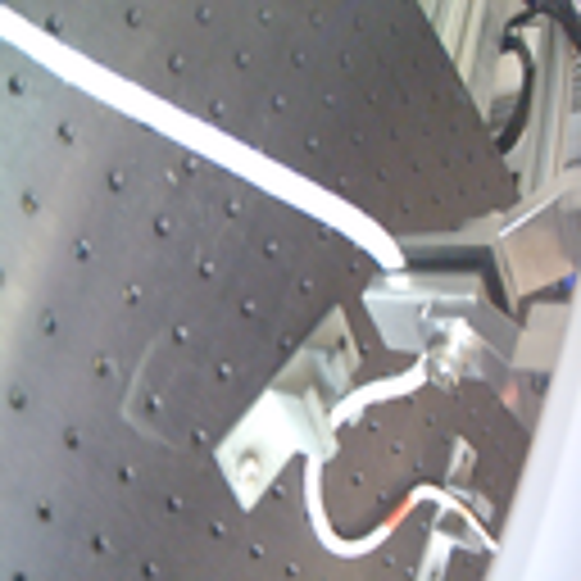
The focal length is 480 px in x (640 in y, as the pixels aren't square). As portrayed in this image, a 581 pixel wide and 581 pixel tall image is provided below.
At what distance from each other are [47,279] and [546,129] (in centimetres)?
60.8

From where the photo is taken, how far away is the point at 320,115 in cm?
24.8

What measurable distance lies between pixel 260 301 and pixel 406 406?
0.386 feet

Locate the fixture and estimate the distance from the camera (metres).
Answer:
(283, 419), 0.224 metres

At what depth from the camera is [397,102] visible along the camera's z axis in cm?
28.8

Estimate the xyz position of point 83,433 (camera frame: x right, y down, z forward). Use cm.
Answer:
(-7.8, 4.2, 17.0)

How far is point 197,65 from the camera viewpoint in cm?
20.4

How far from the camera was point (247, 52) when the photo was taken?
0.22 metres

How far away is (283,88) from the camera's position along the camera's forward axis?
0.23m

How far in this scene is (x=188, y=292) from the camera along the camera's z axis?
20.0 cm

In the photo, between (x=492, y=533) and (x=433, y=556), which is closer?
(x=433, y=556)

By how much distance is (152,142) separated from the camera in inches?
7.49

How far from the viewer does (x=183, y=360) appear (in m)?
0.20

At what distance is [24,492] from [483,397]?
0.31 metres

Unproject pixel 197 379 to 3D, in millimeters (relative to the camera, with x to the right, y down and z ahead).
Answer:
(-38, 29, 201)

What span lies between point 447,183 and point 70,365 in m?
0.26

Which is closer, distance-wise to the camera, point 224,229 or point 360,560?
point 224,229
